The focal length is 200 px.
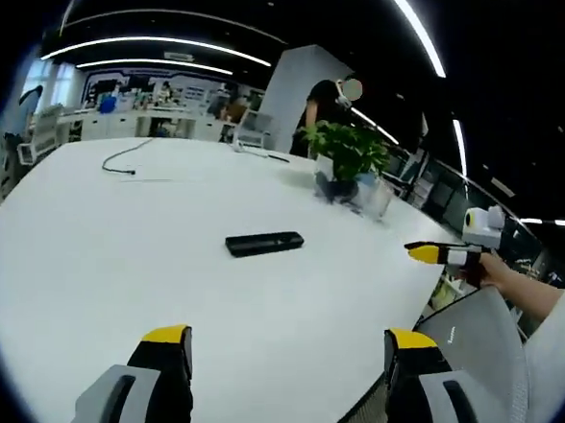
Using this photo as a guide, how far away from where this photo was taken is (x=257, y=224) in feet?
1.34

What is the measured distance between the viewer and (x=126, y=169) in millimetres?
454

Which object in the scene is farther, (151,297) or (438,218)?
(438,218)

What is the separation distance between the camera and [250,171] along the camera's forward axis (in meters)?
0.73

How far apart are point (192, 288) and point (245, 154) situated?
32.28 inches

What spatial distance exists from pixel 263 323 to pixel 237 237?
0.510 ft

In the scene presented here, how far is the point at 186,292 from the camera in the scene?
0.22m

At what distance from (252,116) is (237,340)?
269.2cm

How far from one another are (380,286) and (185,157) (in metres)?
0.72

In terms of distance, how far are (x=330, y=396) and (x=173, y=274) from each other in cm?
23.9

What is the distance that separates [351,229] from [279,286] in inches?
13.12

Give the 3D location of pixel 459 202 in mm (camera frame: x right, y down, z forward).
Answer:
(4549, -355, 3771)

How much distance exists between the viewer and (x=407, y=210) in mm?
1159

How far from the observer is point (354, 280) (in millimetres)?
338

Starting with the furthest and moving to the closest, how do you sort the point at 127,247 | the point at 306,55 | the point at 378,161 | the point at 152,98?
the point at 152,98
the point at 306,55
the point at 378,161
the point at 127,247

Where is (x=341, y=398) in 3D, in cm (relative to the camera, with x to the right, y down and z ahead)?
(6.0, 19.6, 13.9)

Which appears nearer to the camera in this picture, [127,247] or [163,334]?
[163,334]

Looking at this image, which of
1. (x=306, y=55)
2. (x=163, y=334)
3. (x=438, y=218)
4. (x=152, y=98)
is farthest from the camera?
(x=438, y=218)

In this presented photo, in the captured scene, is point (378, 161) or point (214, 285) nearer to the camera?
point (214, 285)

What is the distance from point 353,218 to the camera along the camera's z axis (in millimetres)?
629

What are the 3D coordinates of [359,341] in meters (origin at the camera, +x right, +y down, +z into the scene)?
(0.103, 0.173, 0.217)

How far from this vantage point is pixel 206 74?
12.687 feet

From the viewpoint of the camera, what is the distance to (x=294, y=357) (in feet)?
0.59
